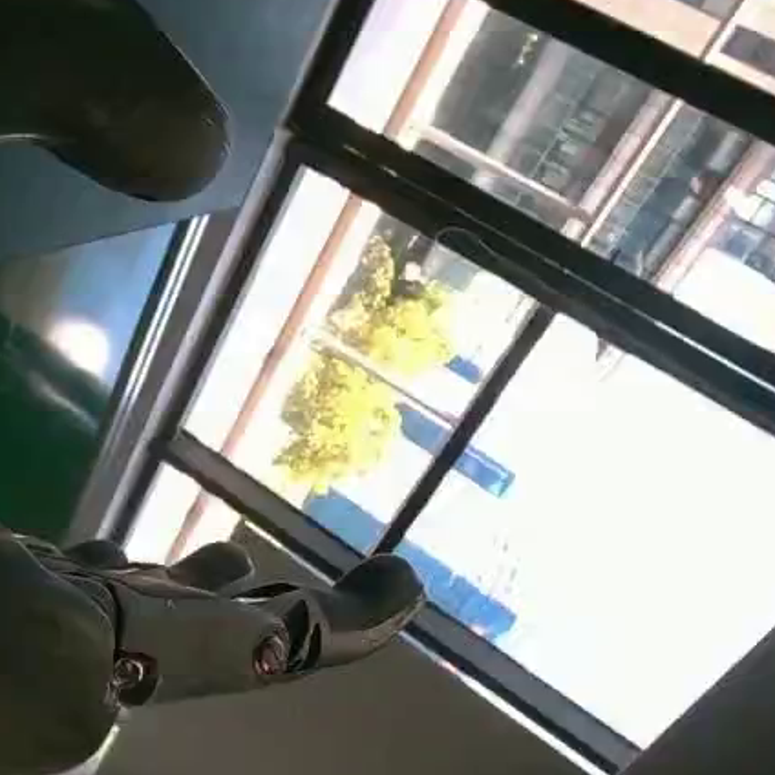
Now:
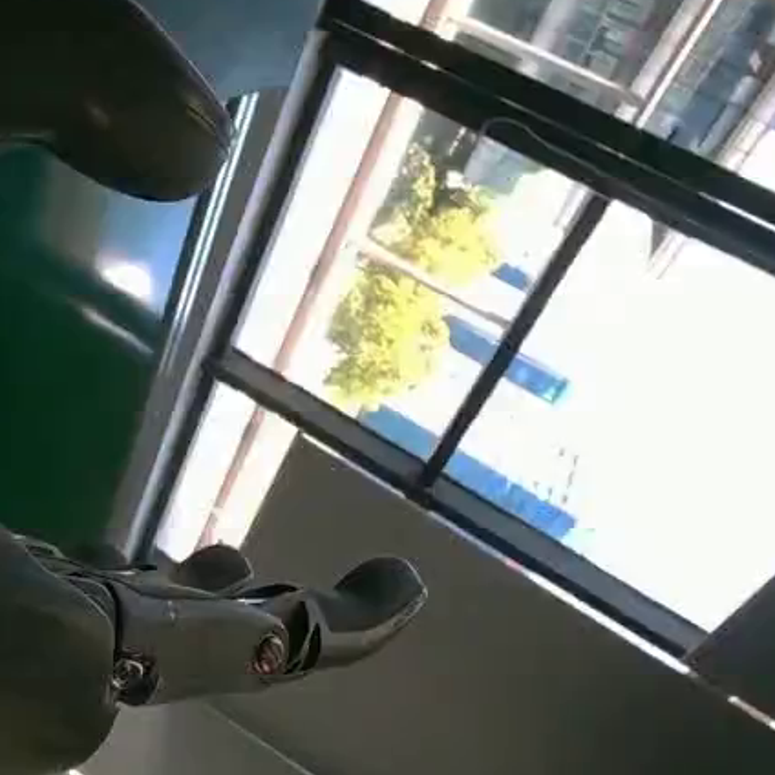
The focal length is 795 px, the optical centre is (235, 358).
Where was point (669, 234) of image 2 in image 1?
[611, 345]
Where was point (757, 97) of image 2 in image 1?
[698, 217]
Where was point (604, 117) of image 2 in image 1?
[550, 234]
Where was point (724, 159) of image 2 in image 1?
[666, 275]
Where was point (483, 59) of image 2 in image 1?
[440, 169]
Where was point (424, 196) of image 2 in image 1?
[383, 286]
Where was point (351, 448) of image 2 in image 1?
[292, 538]
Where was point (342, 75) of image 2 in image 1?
[305, 174]
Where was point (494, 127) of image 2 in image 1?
[447, 235]
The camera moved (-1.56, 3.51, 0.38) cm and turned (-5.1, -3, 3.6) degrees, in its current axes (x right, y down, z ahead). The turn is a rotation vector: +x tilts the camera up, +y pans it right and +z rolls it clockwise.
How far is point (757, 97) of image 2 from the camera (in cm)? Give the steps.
Match in image 1: (698, 217)
Lens distortion: too large to triangulate
Depth: about 226.5 cm
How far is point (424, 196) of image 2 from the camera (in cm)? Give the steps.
Match in image 1: (383, 286)
Lens distortion: small
Corrected for the turn = (383, 286) rotated by (5.1, 3, -3.6) degrees = (422, 202)
Parallax in y = 202 - 196 = 6 px, too small to triangulate
Depth: about 287.1 cm
